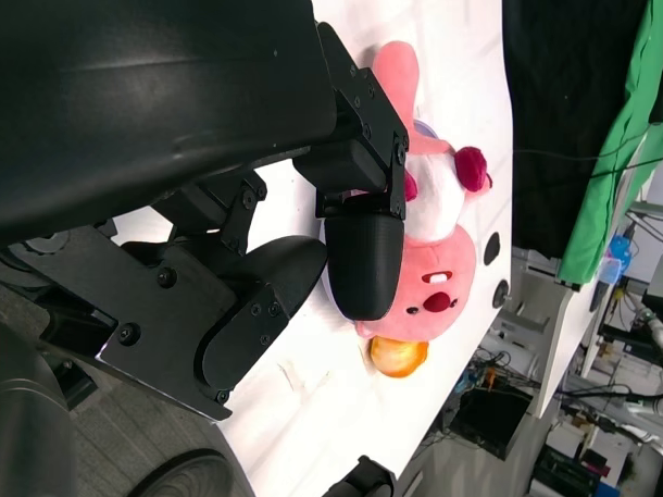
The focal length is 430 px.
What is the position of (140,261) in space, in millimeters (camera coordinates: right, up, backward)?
(-39, -3, -90)

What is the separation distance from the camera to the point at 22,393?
386 mm

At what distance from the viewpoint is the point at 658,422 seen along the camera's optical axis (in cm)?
206.0

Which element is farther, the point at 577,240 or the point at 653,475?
the point at 653,475

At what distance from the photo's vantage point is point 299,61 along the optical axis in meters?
0.083

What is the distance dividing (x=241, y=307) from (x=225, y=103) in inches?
2.00

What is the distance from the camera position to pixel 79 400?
0.888 meters

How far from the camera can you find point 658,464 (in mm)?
5211

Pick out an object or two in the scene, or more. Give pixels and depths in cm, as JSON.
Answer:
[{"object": "doll", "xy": [430, 249], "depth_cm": 33.4}]

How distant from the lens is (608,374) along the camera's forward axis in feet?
16.254

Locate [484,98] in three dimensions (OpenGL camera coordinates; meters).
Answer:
(0.191, 0.188, -0.532)

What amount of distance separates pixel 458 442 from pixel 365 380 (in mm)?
3389

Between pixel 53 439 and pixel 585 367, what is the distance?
3.287 meters

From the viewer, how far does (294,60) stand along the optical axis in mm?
81

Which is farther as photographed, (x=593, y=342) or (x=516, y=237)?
(x=593, y=342)

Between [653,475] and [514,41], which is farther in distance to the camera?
[653,475]

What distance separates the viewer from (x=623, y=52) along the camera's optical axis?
704mm

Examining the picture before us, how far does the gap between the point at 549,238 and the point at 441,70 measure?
0.719m
